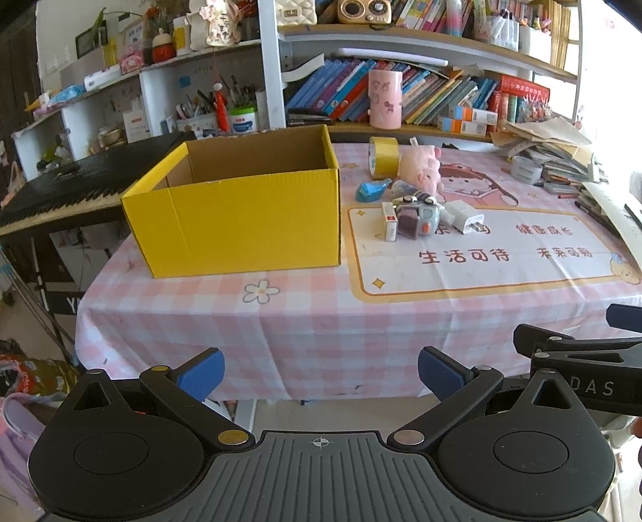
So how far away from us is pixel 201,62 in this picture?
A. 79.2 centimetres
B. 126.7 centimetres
A. 79.2 centimetres
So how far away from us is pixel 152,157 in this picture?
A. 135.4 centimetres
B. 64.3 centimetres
B. 64.3 centimetres
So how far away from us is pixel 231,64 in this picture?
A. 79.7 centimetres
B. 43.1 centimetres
A. 79.7 centimetres
